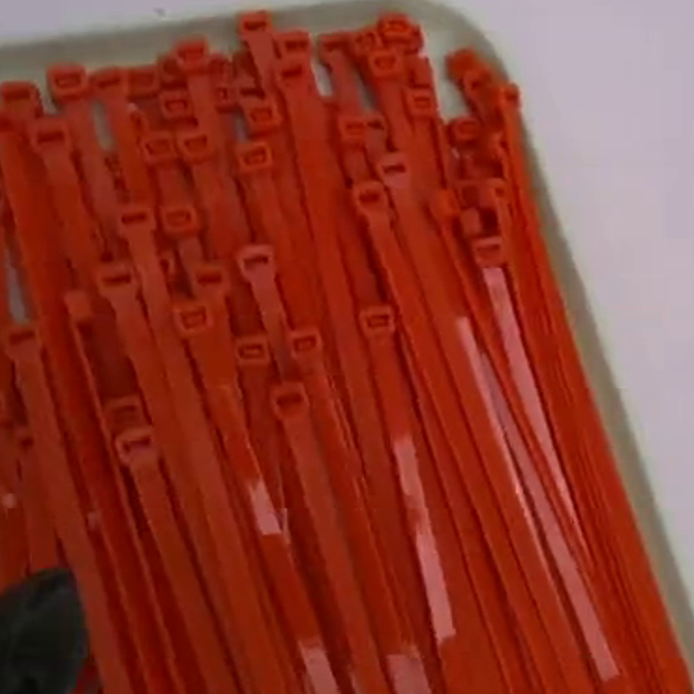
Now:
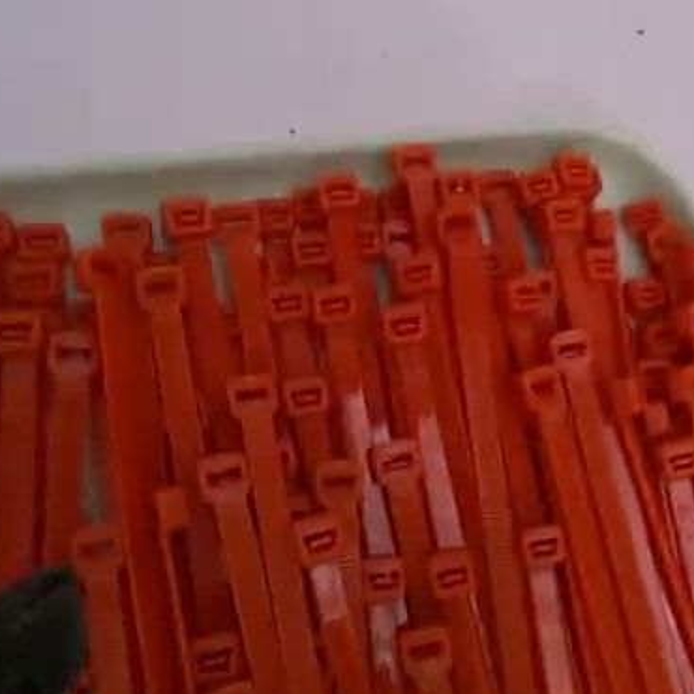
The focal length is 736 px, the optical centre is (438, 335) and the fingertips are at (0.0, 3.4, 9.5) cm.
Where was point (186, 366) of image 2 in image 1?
[79, 198]
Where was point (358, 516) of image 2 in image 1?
[227, 304]
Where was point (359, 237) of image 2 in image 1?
[215, 92]
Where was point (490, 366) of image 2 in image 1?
[328, 187]
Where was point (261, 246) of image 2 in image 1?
[134, 105]
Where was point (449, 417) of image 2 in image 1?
[296, 228]
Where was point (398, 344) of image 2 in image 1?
[250, 172]
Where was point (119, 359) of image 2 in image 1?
[23, 195]
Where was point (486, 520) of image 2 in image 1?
[332, 308]
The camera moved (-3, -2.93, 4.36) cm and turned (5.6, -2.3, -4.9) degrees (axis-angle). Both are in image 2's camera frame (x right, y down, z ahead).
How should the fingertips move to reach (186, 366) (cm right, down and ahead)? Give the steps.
Same point in image 1: (79, 198)
Lens distortion: small
With the camera's turn undone = (79, 198) rotated by (-5.6, 2.3, 4.9) degrees = (129, 245)
Parallax in y = 245 - 366 = -121 px
Pixels from centre = 245 - 335 = -90 px
Depth = (focal length * move down - pixels from centre * move ahead) / parallax = (736 * (-2.93) - (-90) * 4.36) / (-121) = (-2156.48 - (-392.4)) / (-121) = -1764.08 / (-121) = 14.6 cm
Right of the camera = (x - centre x) * depth / focal length = (186 - 438) * 14.6 / 736 = -5.0 cm
Down from the camera = (y - centre y) * depth / focal length = (366 - 335) * 14.6 / 736 = 0.6 cm
Offset = (right, down, depth) - fingertips = (-5.0, 0.6, 14.6) - (0.0, 3.4, 9.5) = (-5.0, -2.8, 5.1) cm
Between the fingers? no
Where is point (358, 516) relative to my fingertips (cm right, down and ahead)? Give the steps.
Same point in image 1: (227, 304)
Lens distortion: small
With the camera's turn undone = (227, 304) rotated by (-5.6, 2.3, 4.9) degrees = (259, 359)
Parallax in y = 359 - 516 = -157 px
Pixels from centre = 359 - 335 = 24 px
Depth = (focal length * move down - pixels from centre * move ahead) / parallax = (736 * (-2.93) - 24 * 4.36) / (-157) = (-2156.48 - 104.64) / (-157) = -2261.12 / (-157) = 14.4 cm
Right of the camera = (x - centre x) * depth / focal length = (358 - 438) * 14.4 / 736 = -1.6 cm
Down from the camera = (y - centre y) * depth / focal length = (516 - 335) * 14.4 / 736 = 3.5 cm
Offset = (right, down, depth) - fingertips = (-1.6, 3.5, 14.4) - (0.0, 3.4, 9.5) = (-1.6, 0.1, 4.9) cm
Between the fingers? no
